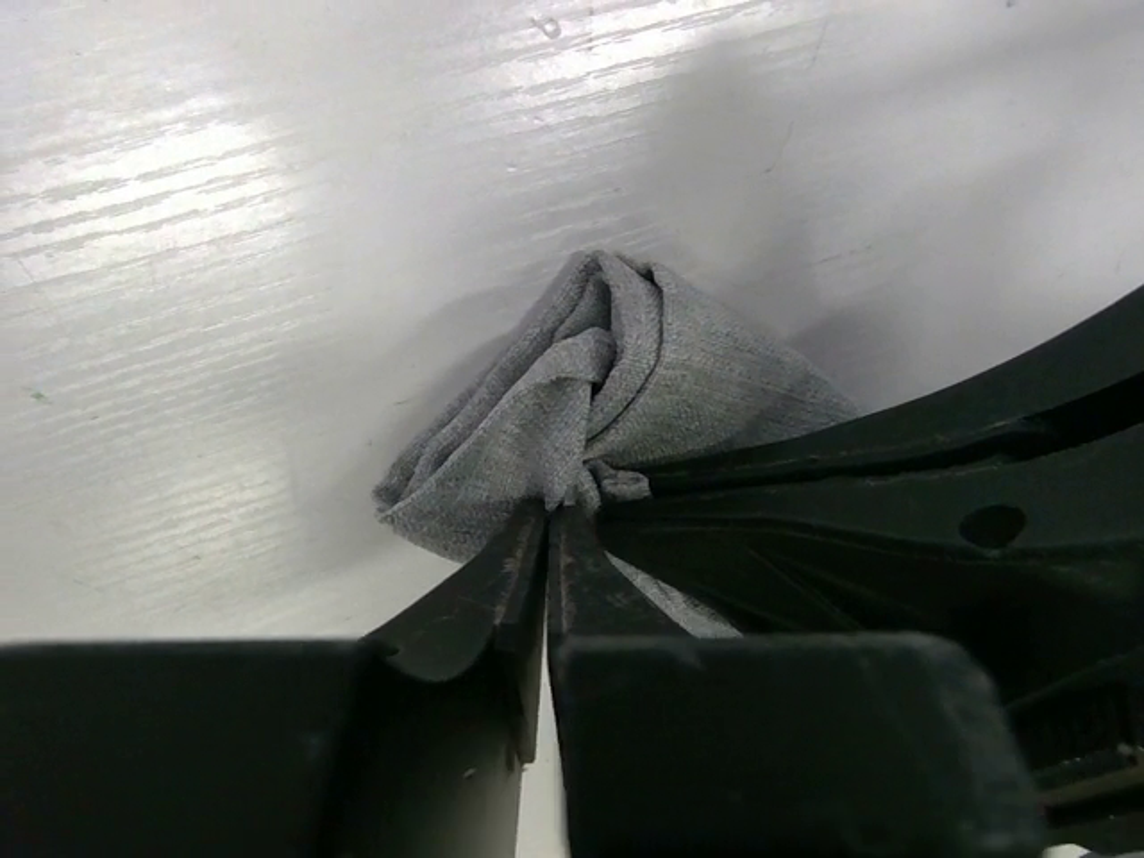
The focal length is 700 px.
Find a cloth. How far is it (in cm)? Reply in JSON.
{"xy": [630, 374], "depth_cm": 13.5}
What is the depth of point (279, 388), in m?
0.14
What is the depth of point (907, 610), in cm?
12.3
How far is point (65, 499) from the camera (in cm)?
14.1
